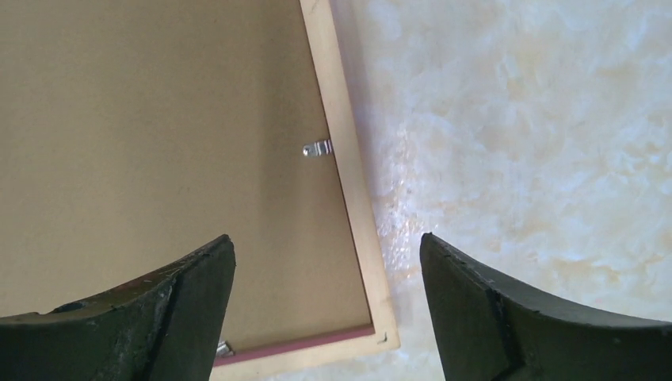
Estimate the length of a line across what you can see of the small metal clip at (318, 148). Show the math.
Physical size ≈ 1.8 cm
Opposite edges: (302, 151), (331, 146)
Apparent size = √((331 − 302)² + (151 − 146)²) = 29 px
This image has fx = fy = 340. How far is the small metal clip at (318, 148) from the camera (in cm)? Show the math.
Depth = focal length × physical size / apparent size = 340 × 1.8 / 29 = 21.1 cm
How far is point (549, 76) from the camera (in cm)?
20.9
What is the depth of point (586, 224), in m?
0.234
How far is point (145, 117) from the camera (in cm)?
20.8
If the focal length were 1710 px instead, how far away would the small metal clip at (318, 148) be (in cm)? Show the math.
Depth = focal length × physical size / apparent size = 1710 × 1.8 / 29 = 106.1 cm
